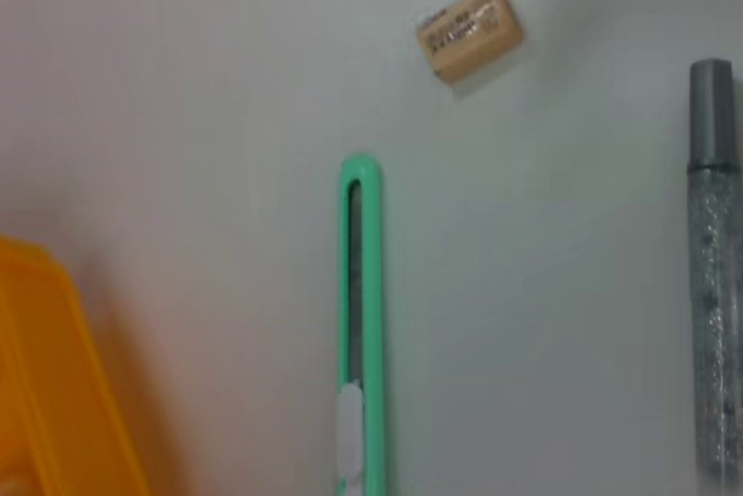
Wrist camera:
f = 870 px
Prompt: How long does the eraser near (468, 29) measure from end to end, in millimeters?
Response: 33 millimeters.

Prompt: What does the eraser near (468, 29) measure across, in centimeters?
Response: 2.3 centimeters.

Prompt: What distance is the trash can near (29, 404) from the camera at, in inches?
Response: 10.7 inches.

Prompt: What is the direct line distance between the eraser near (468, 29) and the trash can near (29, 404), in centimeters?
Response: 18.2 centimeters.

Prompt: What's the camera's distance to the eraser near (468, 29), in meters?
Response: 0.293 meters.

